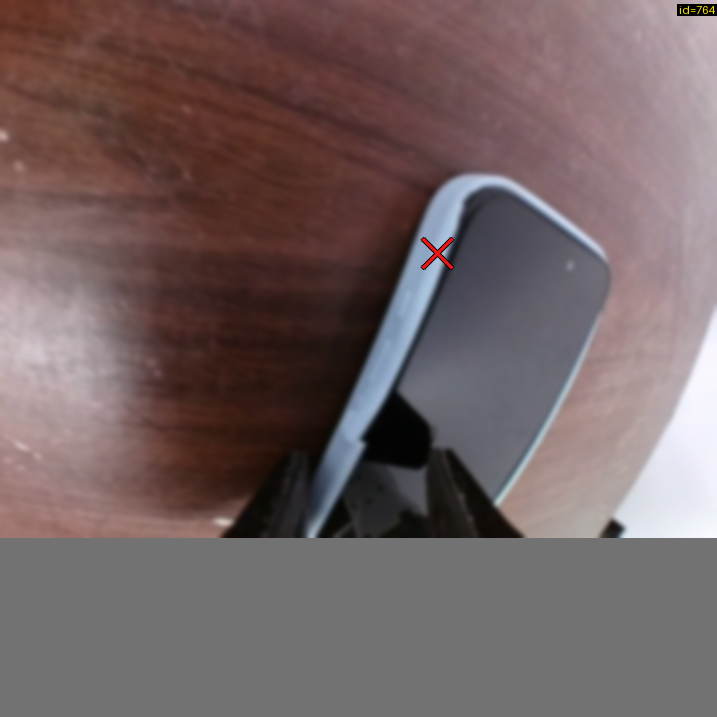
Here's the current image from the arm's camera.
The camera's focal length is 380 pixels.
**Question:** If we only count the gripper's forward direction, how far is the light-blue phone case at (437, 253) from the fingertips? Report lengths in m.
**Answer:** Something like 0.012 m.

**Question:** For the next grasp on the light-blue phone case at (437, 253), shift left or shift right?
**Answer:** Pretty sure it's right.

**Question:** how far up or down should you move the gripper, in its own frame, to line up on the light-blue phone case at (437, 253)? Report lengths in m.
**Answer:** About 0.058 m up.

